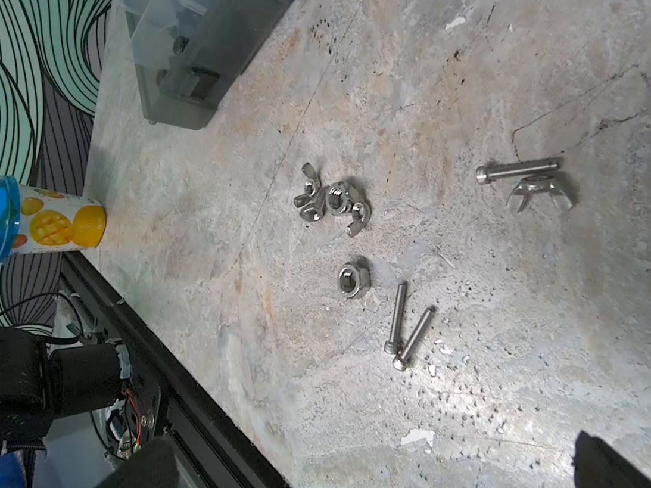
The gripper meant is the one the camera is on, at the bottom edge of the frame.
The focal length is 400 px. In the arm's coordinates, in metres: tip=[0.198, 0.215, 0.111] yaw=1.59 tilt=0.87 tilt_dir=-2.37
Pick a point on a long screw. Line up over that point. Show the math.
Long screw: at (427, 314)
Where the gripper would land: (520, 382)
Gap right in the picture ≈ -0.045 m
Gap up in the picture ≈ 0.026 m
Picture right, in the arm's axes = (cos(yaw), sin(yaw)) = (cos(1.59), sin(1.59)) = (-0.019, 1.000)
Picture up, in the arm's axes = (-sin(yaw), cos(yaw)) = (-1.000, -0.019)
Move = gap right × picture right + gap up × picture up = -0.045 × (-0.019, 1.000) + 0.026 × (-1.000, -0.019) = (-0.025, -0.045) m
Target = tip + move = (0.198, 0.215) + (-0.025, -0.045) = (0.173, 0.170) m
Distance to move = √((-0.025)² + (-0.045)²) = 0.051 m
Lined up before moving (within 0.02 m)? 0.051 ≥ 0.02, so no
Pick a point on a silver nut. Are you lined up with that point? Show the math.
Silver nut: at (352, 274)
Where the gripper would land: (520, 382)
Gap right in the picture ≈ -0.096 m
Gap up in the picture ≈ 0.046 m
Picture right, in the arm's axes = (cos(yaw), sin(yaw)) = (cos(1.59), sin(1.59)) = (-0.019, 1.000)
Picture up, in the arm's axes = (-sin(yaw), cos(yaw)) = (-1.000, -0.019)
Move = gap right × picture right + gap up × picture up = -0.096 × (-0.019, 1.000) + 0.046 × (-1.000, -0.019) = (-0.044, -0.097) m
Target = tip + move = (0.198, 0.215) + (-0.044, -0.097) = (0.154, 0.118) m
Distance to move = √((-0.044)² + (-0.097)²) = 0.107 m
Lined up (within 0.02 m)? 0.107 ≥ 0.02, so no
